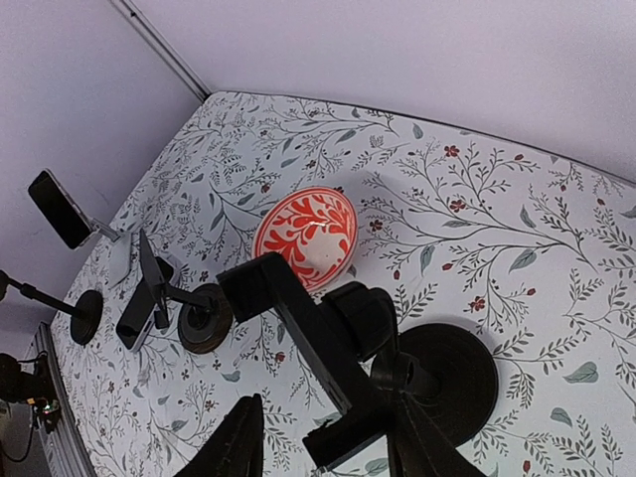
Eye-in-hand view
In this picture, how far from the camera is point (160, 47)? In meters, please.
about 0.646 m

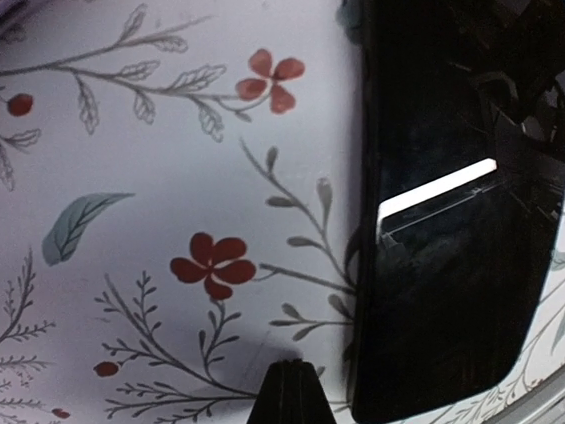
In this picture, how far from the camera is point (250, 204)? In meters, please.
about 0.079 m

